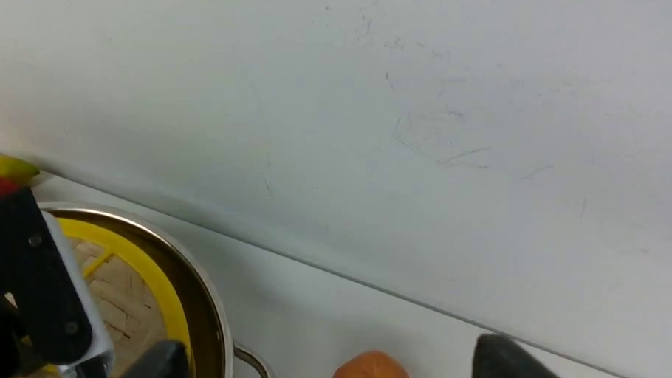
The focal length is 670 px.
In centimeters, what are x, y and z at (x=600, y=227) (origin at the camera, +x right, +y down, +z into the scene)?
(15.7, 2.3, 40.8)

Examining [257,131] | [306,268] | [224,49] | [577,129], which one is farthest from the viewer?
[306,268]

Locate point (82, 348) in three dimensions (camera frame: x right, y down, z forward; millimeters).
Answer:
(-108, 68, 281)

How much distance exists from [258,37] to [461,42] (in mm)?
117

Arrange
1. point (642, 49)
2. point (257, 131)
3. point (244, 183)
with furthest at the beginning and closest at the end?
point (244, 183) → point (257, 131) → point (642, 49)

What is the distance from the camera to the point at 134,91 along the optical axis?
469mm

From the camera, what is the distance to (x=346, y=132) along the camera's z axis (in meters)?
0.42

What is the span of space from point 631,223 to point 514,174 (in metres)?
0.07

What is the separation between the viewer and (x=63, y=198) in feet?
1.97

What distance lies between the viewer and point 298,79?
39.8cm

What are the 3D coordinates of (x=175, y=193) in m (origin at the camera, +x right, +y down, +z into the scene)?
(-0.137, 0.003, 0.566)

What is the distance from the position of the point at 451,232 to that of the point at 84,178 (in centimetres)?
34.0

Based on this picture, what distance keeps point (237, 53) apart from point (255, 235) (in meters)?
0.21

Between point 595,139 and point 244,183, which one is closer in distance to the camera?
point 595,139

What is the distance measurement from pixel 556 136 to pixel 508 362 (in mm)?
282

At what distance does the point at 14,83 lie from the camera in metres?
0.52

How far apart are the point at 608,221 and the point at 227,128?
251 millimetres

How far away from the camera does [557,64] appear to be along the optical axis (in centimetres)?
32.7

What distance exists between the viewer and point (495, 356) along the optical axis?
4.13 inches

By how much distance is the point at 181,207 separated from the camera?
583 millimetres

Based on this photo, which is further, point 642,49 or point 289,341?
point 289,341

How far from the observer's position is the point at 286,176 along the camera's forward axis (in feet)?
1.60

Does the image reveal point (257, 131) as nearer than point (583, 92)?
No
